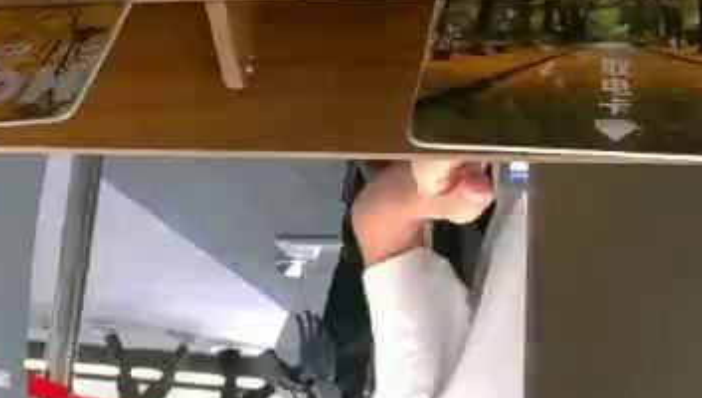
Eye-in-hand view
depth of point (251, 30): 0.19 metres.
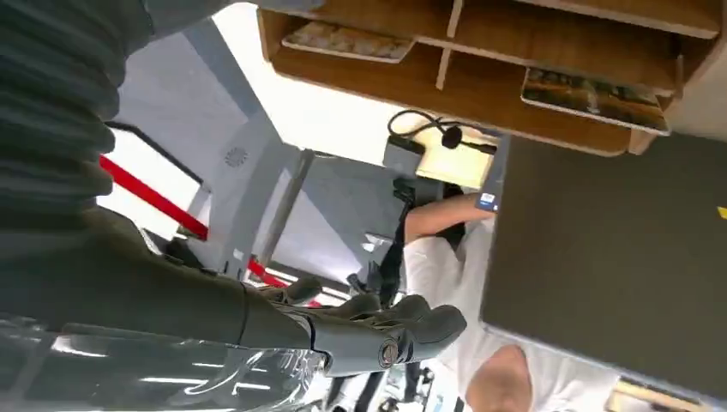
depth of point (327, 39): 0.18 metres.
